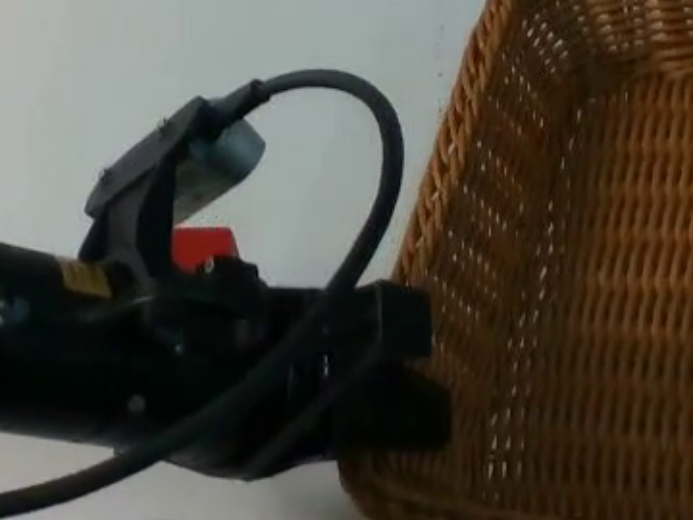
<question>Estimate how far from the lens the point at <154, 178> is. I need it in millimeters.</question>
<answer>385 mm.</answer>
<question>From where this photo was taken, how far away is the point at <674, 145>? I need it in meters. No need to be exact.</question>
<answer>0.54 m.</answer>
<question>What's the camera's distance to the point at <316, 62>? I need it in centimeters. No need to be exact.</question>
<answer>62 cm.</answer>
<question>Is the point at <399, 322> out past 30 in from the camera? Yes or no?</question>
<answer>No.</answer>
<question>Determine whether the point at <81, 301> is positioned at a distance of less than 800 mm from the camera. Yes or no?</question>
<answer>Yes.</answer>
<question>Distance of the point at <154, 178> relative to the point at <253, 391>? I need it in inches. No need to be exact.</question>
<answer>3 in.</answer>
